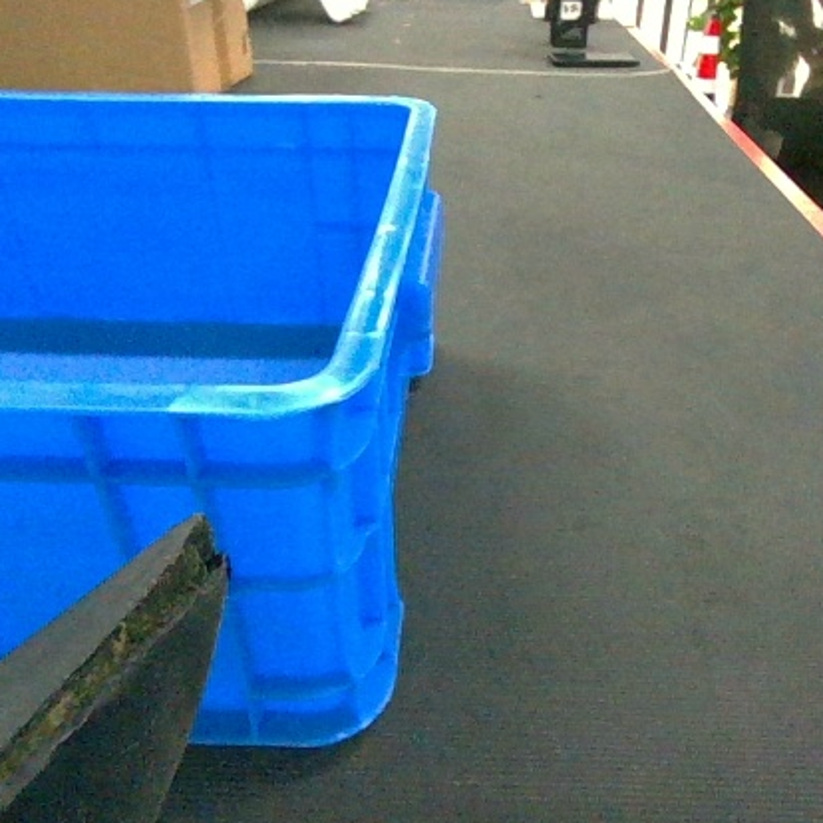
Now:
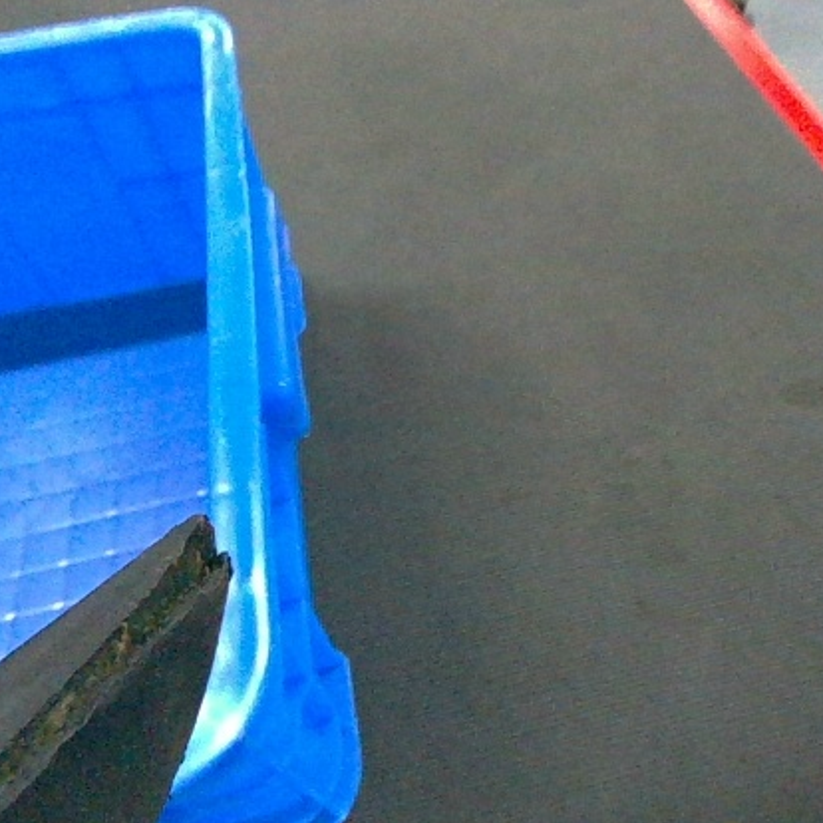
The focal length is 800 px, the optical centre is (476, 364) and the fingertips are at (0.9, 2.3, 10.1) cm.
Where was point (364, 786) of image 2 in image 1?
[392, 706]
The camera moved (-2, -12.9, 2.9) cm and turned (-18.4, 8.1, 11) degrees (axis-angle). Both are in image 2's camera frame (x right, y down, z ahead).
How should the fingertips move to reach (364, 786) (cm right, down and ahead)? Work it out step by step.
Same point in image 1: (392, 706)
Lens distortion: small
With the camera's turn undone = (392, 706) rotated by (18.4, -8.1, -11) degrees = (326, 454)
Parallax in y = 454 - 786 = -332 px
Pixels from centre = 454 - 364 = 90 px
Depth = (focal length * move down - pixels from centre * move ahead) / parallax = (800 * (-12.9) - 90 * 2.9) / (-332) = (-10320 - 261) / (-332) = -10581 / (-332) = 31.9 cm
Right of the camera ≈ -4.5 cm
Down from the camera ≈ 17.0 cm
From the fingertips = (right, down, depth) - fingertips = (-4.5, 17.0, 31.9) - (0.9, 2.3, 10.1) = (-5.4, 14.7, 21.8) cm
Between the fingers? no
